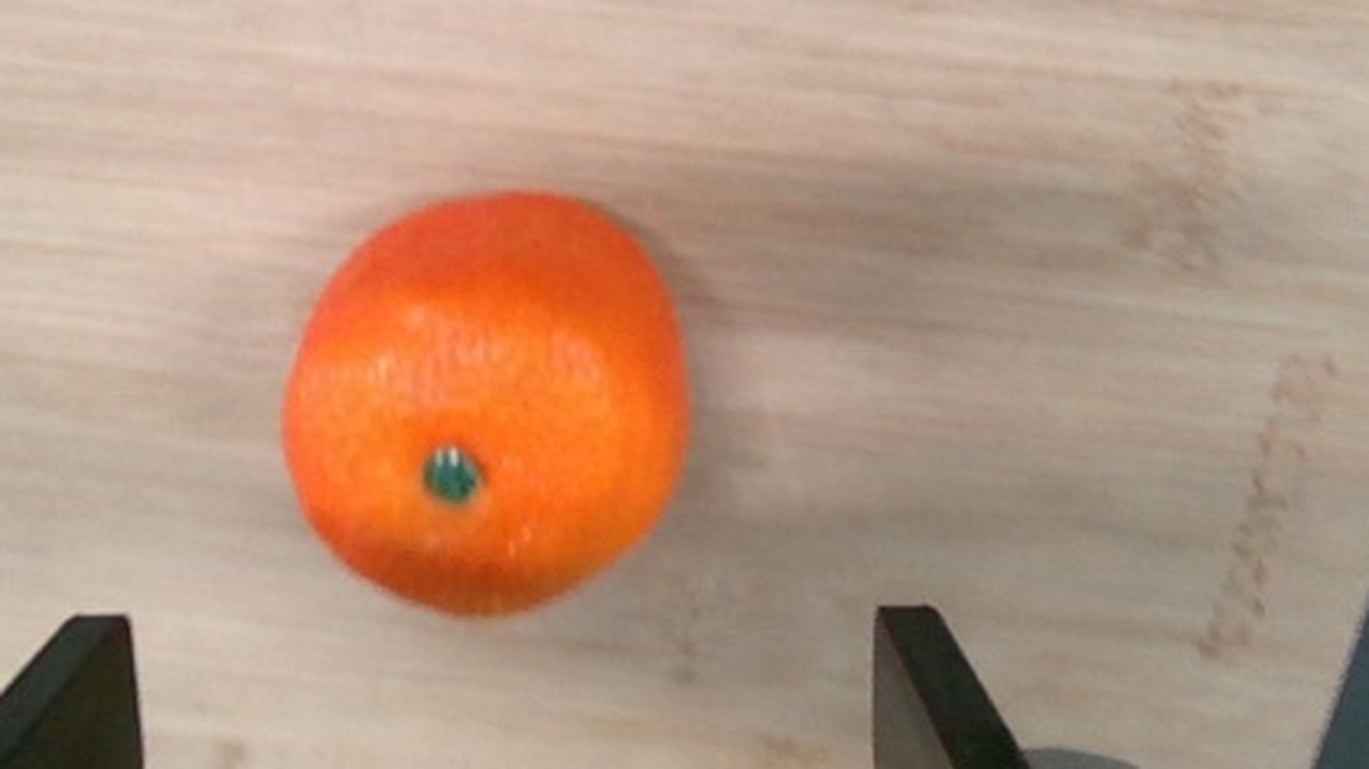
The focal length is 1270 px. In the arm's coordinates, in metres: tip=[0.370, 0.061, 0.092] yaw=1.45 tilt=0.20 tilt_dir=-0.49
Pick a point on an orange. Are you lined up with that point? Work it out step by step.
Orange: at (490, 441)
Going straight down, the gripper lands at: (540, 550)
Gap right in the picture ~ -0.007 m
Gap up in the picture ~ 0.019 m
Picture right, in the arm's axes = (cos(yaw), sin(yaw)) = (cos(1.45), sin(1.45)) = (0.121, 0.993)
Picture up, in the arm's axes = (-sin(yaw), cos(yaw)) = (-0.993, 0.121)
Move = gap right * picture right + gap up * picture up = -0.007 * (0.121, 0.993) + 0.019 * (-0.993, 0.121) = (-0.020, -0.005) m
New position = tip + move = (0.370, 0.061) + (-0.020, -0.005) = (0.350, 0.056) m
Length of the move = sqrt((-0.020)**2 + (-0.005)**2) = 0.021 m
Lined up (within 0.02 m)? 0.021 >= 0.02, so no
